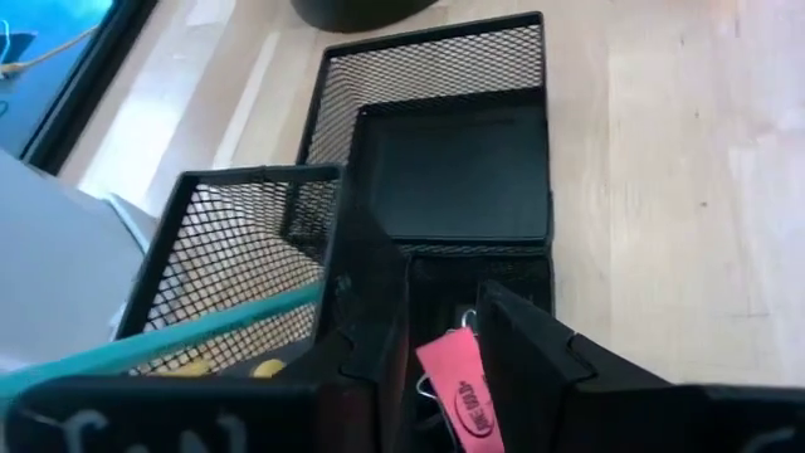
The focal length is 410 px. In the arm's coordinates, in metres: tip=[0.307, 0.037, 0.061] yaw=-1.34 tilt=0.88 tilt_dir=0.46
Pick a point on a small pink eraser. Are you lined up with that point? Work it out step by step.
Small pink eraser: pixel (448, 356)
Spot straight below the gripper: (475, 352)
Gap right in the image ≈ -0.005 m
Gap up in the image ≈ -0.009 m
Image right, in the arm's axes = (cos(yaw), sin(yaw)) = (cos(-1.34), sin(-1.34)) = (0.229, -0.973)
Image up, in the arm's axes = (-sin(yaw), cos(yaw)) = (0.973, 0.229)
Move = gap right × image right + gap up × image up = -0.005 × (0.229, -0.973) + (-0.009) × (0.973, 0.229) = (-0.010, 0.003) m
Goal = tip + move = (0.307, 0.037) + (-0.010, 0.003) = (0.297, 0.040) m
Distance to move = √((-0.010)² + 0.003²) = 0.010 m
Lined up (within 0.02 m)? 0.010 < 0.02, so yes
